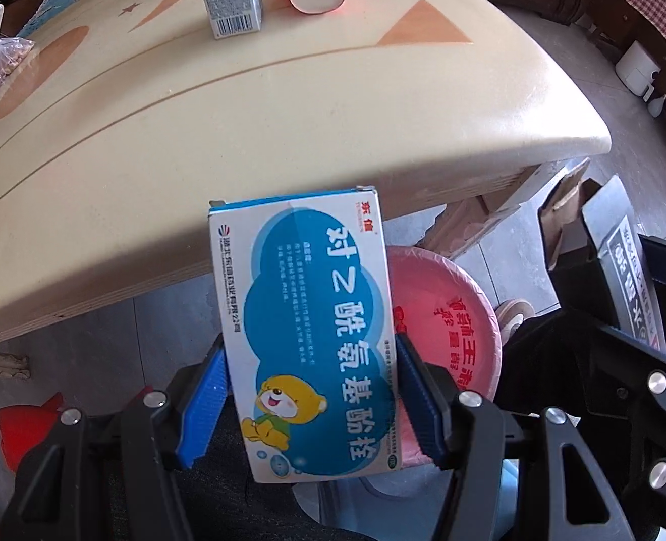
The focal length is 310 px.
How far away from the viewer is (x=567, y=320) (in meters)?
0.09

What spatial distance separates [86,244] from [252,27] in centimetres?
21.7

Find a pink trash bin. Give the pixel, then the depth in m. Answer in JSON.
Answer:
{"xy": [445, 317], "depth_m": 0.429}

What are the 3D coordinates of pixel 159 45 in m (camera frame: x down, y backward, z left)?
(-0.220, -0.207, 0.166)

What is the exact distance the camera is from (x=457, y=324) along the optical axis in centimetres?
40.7

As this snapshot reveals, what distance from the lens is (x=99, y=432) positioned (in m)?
0.06

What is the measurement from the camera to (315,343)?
10.1 centimetres

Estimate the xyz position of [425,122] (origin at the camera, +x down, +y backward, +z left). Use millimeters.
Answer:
(-94, -177, -60)

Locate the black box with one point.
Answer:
[618,267]

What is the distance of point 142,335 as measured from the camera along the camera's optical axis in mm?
589

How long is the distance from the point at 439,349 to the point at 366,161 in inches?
14.70

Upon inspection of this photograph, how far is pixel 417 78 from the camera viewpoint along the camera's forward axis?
7.44 inches

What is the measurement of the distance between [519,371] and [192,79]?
52.7 cm

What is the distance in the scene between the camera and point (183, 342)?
58.9cm

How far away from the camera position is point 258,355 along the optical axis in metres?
0.10

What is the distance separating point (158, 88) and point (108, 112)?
0.05m

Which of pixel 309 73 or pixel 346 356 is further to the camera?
pixel 309 73

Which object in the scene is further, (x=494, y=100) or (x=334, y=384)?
(x=494, y=100)

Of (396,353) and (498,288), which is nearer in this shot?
(396,353)
